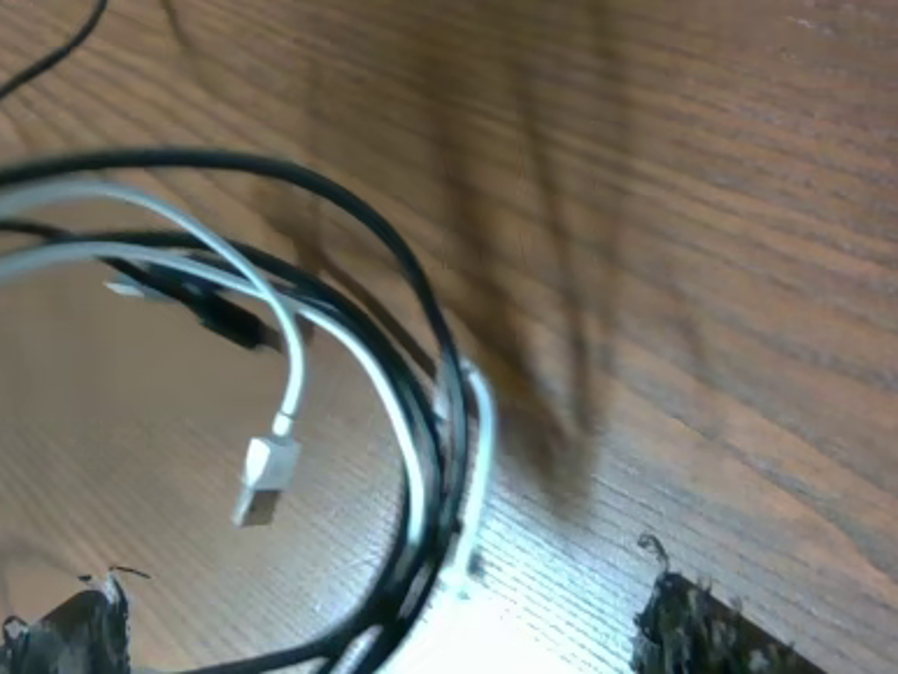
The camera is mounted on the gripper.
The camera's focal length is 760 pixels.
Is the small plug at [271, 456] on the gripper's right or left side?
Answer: left
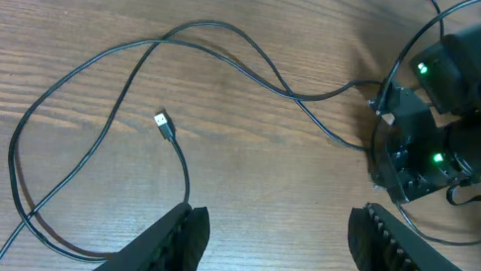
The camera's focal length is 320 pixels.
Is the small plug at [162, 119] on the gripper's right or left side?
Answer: left
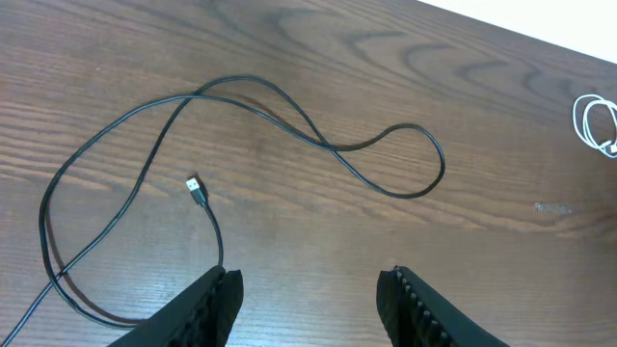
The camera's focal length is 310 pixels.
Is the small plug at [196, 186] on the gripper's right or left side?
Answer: left
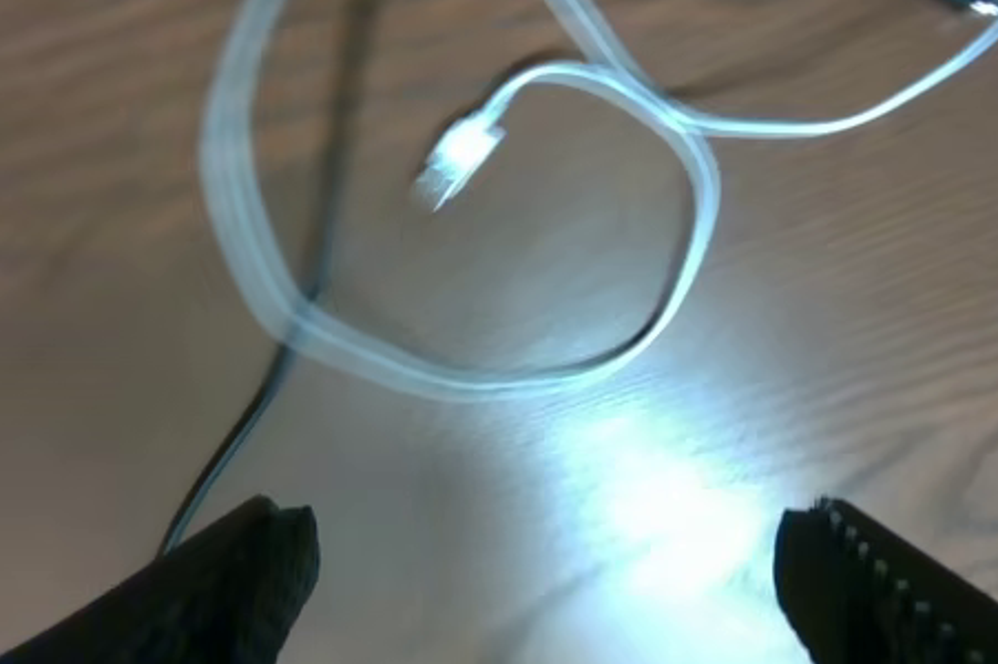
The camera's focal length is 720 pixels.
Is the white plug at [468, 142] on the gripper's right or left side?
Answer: left
